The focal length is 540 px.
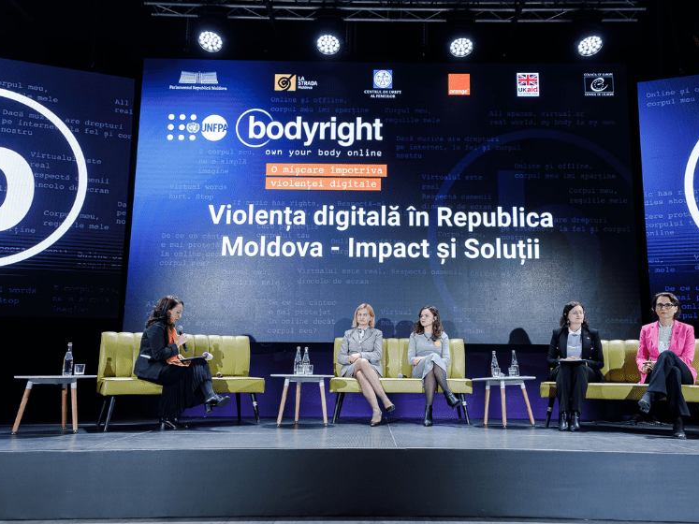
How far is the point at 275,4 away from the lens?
538 cm

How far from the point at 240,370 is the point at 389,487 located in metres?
2.30

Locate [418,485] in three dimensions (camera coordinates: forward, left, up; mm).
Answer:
(2710, -349, -1117)

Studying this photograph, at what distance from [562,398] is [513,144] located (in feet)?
8.03

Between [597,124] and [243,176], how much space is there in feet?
11.2

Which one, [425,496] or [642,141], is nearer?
[425,496]

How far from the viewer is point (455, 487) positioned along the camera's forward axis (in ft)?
8.86

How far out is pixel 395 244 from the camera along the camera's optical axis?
16.6ft

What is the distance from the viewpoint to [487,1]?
16.7 ft

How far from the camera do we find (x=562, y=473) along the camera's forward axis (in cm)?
265

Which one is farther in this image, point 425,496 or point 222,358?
point 222,358

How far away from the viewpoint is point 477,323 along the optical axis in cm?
490

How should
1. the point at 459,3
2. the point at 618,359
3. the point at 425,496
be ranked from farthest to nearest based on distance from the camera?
the point at 459,3
the point at 618,359
the point at 425,496

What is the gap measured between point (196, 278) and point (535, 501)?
3501mm

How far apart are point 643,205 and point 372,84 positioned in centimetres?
287

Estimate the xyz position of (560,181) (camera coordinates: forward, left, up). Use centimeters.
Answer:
(505, -200, 77)

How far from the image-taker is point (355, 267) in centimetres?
505

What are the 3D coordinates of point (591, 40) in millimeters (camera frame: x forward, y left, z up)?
(5130, -2346, 2141)

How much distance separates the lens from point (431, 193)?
514cm

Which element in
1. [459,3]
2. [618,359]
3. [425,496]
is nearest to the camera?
[425,496]

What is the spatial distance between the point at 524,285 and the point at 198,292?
2981 mm

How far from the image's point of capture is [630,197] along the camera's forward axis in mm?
4971

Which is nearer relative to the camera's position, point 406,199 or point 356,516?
point 356,516
